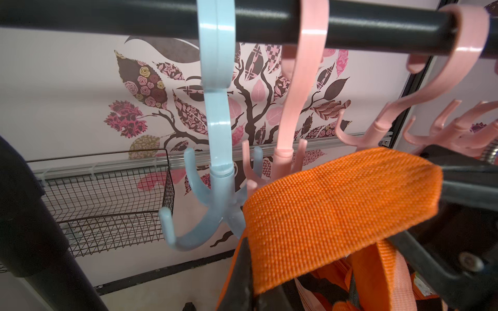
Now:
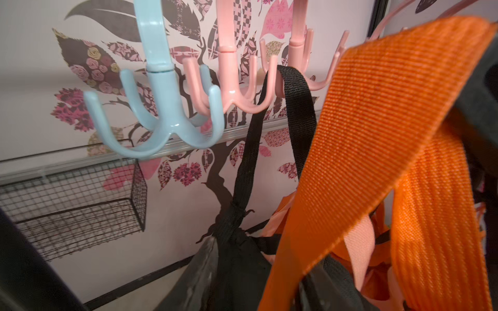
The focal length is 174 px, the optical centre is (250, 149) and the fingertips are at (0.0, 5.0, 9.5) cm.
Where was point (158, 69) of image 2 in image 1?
[221, 173]
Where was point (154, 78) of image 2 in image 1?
[217, 180]
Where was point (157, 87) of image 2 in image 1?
[216, 185]
